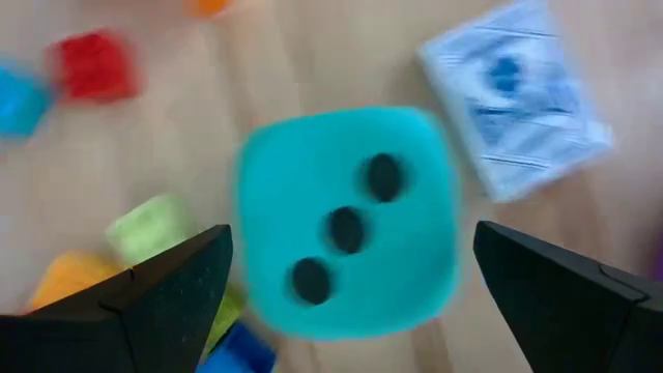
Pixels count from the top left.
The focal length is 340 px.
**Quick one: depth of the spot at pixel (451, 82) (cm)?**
18 cm

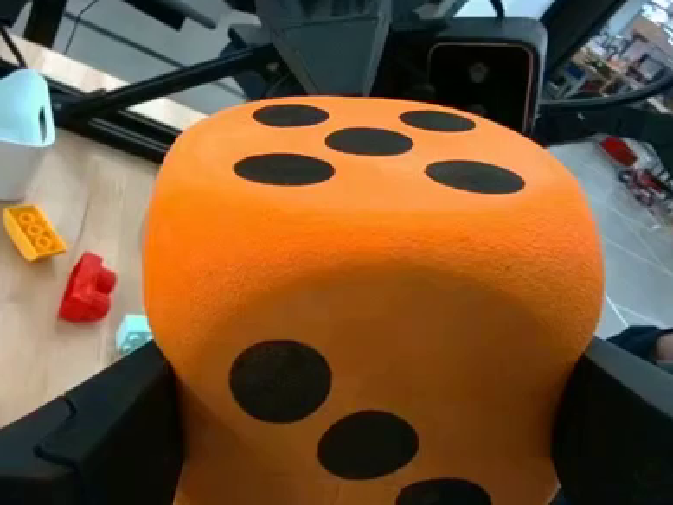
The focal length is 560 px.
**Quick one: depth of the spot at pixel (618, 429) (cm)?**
8 cm

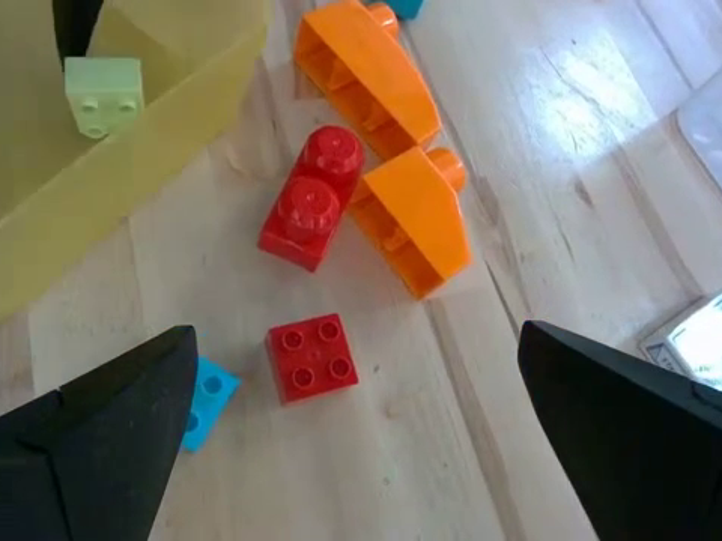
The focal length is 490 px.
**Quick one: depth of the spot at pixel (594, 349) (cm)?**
9 cm

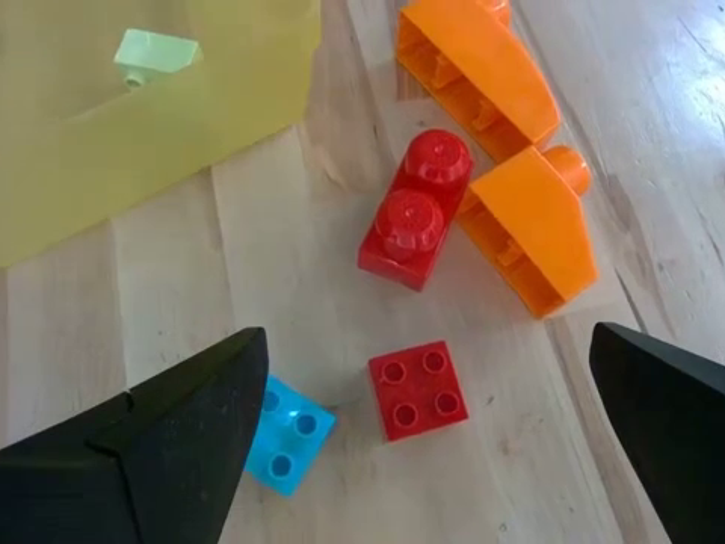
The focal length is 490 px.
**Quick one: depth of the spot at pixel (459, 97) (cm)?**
25 cm

